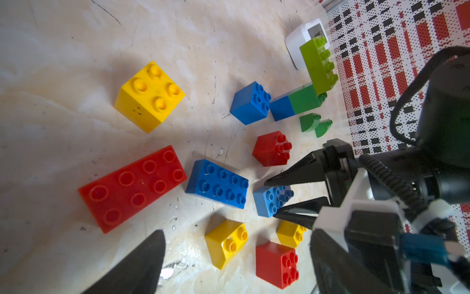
**does the tool need to go right to center on the blue square brick near x=214, y=183**
No.

**What's the tool-frame vertical offset between the gripper's line and the green square brick near x=315, y=55? Report lengths in inches.**
3.5 inches up.

**how much do we shift the wrist sideways to center the fingers on the green square brick near x=315, y=55
Report lengths in inches.**
3.9 inches right.

**How far should I advance the hand so its fingertips are level with the green square brick near x=315, y=55? Report lengths in inches.**
Approx. 6.7 inches.

